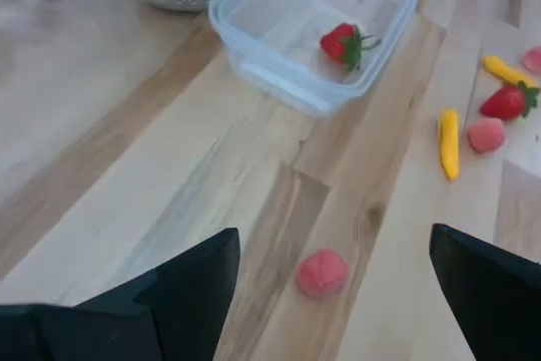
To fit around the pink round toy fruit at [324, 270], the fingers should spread 3.1 cm.
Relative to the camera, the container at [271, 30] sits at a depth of 29.4 cm.
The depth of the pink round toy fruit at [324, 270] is 18.3 cm.
